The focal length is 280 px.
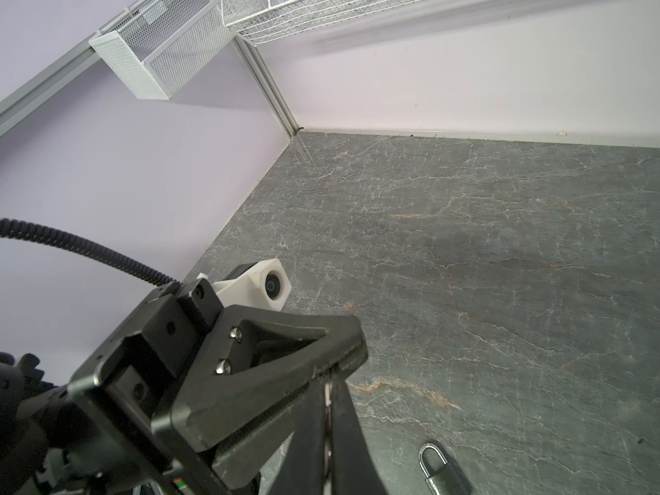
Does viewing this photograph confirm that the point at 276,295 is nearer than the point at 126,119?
Yes

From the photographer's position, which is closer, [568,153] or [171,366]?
[171,366]

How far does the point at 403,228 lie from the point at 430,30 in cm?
30.8

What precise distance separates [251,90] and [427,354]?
2.352 feet

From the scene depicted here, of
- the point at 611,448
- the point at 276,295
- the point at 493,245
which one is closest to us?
the point at 276,295

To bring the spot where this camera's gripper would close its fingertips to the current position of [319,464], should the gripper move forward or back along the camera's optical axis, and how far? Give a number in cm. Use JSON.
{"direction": "back", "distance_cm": 3.5}

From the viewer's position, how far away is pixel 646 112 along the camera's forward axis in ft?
1.252

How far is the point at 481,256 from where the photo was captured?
39.4 cm

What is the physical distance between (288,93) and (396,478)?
790 millimetres

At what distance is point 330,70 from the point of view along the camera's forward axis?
0.612 metres

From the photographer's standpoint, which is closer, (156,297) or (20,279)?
(156,297)

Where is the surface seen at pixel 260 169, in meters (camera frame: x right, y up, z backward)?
(-0.194, 0.206, -0.771)

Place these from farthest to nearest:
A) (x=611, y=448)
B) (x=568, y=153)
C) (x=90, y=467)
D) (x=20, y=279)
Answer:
(x=20, y=279)
(x=568, y=153)
(x=611, y=448)
(x=90, y=467)

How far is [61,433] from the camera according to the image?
0.122 meters

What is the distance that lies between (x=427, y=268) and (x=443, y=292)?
1.70 inches

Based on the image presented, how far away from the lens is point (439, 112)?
550mm

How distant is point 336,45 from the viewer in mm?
560

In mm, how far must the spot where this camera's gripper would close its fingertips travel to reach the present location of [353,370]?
38

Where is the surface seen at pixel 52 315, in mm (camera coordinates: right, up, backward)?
(-538, -123, -532)

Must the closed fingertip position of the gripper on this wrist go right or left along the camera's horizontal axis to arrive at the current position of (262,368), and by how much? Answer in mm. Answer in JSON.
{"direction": "left", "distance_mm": 27}

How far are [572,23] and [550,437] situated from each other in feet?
1.515

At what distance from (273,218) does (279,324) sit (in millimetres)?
510

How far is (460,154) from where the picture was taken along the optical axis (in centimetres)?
50.4

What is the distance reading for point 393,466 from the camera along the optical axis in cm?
31.4

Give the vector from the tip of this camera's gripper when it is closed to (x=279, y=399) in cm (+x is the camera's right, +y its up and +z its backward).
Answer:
(-1.9, -1.2, -2.2)

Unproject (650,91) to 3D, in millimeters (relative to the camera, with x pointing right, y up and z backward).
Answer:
(421, 193, -364)

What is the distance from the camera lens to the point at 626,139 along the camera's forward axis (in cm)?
39.5
